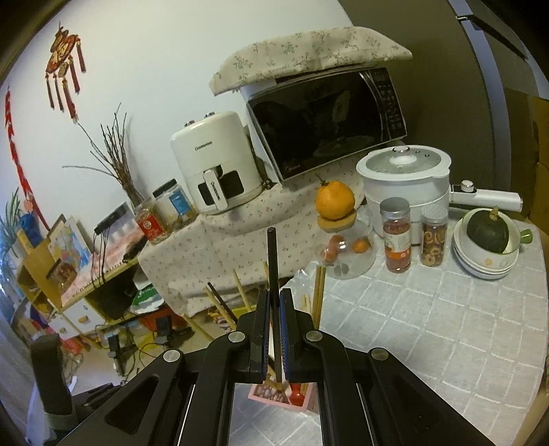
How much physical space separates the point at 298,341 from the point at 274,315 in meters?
0.042

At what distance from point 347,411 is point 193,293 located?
74.9 centimetres

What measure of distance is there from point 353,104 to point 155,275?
840 mm

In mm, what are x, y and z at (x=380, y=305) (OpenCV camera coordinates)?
(195, 121, 347)

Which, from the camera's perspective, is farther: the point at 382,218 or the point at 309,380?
the point at 382,218

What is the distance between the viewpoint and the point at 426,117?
52.8 cm

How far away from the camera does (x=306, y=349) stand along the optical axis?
77 mm

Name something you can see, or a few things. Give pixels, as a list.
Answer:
- black chopstick [272,261]

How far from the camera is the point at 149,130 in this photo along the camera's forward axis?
2.219ft

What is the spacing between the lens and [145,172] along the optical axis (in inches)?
29.82

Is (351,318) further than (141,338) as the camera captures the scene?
No

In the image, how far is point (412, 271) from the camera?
36.9cm

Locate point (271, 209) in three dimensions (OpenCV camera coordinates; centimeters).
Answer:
(-1.2, -9.4, 62.5)

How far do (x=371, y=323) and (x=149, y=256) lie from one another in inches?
27.11

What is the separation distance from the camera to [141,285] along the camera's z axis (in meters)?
0.759

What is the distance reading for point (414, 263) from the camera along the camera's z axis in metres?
0.383

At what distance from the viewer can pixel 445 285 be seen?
0.303 m

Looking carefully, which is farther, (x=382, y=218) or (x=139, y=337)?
(x=139, y=337)
